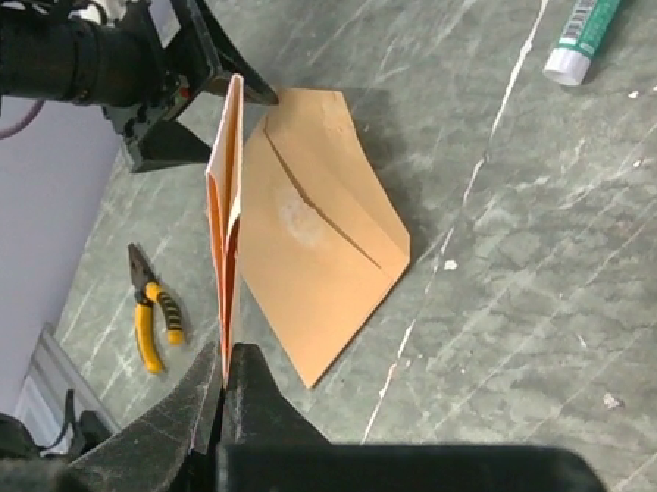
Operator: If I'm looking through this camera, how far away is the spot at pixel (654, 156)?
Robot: about 30.9 cm
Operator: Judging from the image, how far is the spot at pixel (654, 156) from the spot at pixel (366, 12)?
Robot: about 25.0 cm
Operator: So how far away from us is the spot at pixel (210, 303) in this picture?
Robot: about 53.0 cm
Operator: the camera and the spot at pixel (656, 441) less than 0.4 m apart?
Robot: yes
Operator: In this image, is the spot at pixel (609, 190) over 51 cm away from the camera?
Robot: no
